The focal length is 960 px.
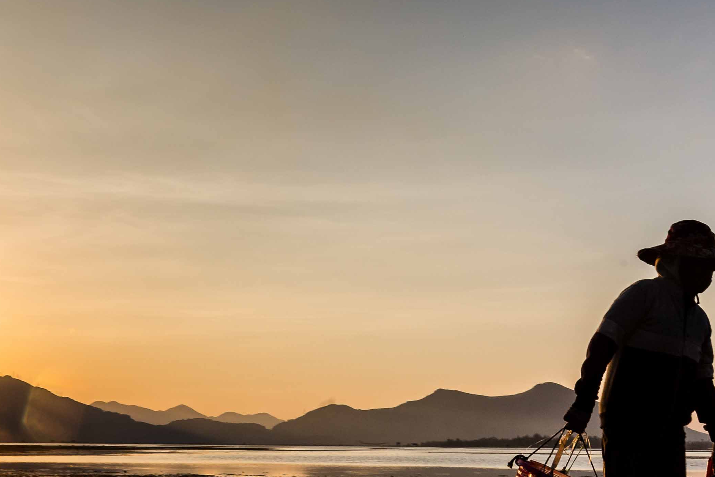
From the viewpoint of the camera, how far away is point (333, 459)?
5634 centimetres

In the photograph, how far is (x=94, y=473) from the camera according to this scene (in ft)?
104

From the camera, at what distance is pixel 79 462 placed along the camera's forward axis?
43184mm

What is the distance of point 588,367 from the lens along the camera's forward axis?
249 inches

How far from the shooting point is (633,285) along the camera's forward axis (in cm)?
647

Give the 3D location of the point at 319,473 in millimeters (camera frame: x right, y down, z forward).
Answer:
(-1374, 8509, 34012)

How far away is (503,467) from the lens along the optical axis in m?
42.1

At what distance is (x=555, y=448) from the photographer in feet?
21.7

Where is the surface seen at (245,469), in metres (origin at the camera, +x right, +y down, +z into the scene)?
(-4.30, 8.90, 36.00)

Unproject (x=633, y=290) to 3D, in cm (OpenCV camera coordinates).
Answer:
(184, 36, 645)

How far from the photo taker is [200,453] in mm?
64279

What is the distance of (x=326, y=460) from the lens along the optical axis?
5203 cm

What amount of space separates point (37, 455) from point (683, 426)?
2140 inches
